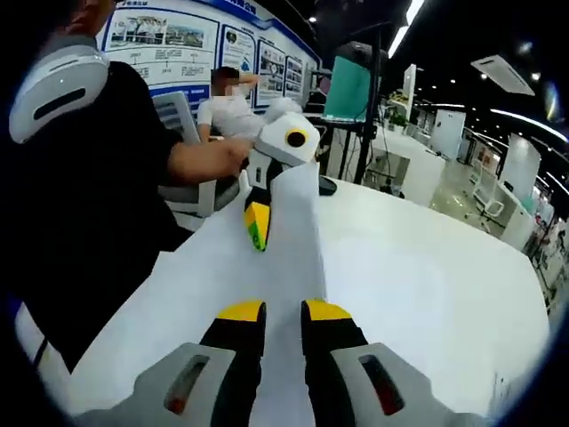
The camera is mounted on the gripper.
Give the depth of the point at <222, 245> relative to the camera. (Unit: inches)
10
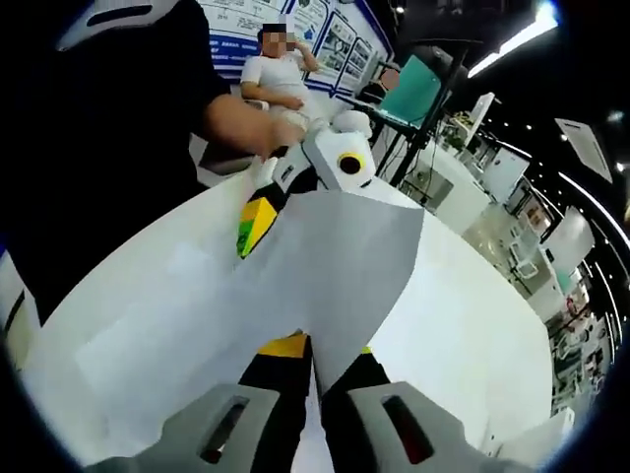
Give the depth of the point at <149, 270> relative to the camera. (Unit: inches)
6
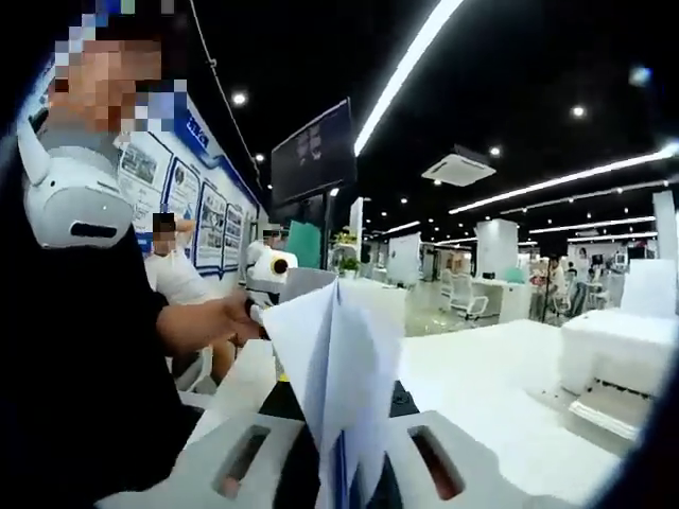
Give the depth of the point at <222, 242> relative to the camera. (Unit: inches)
127
